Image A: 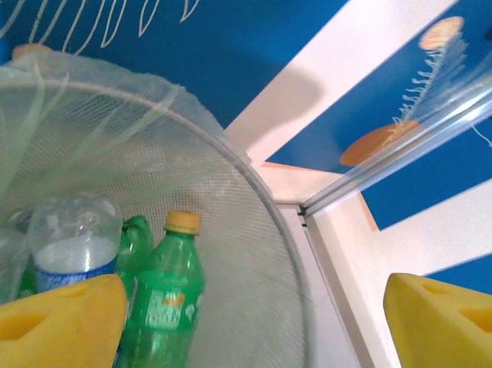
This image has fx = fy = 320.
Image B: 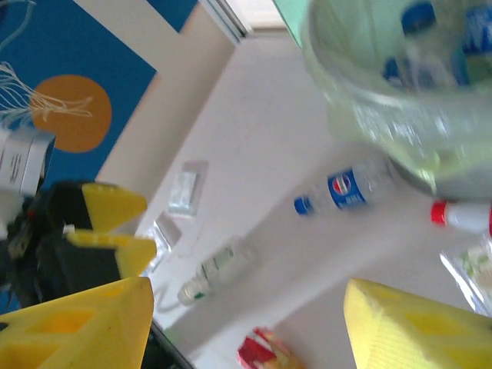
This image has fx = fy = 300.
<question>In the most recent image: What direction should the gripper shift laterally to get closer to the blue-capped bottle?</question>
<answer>right</answer>
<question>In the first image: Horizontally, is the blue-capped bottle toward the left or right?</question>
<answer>left</answer>
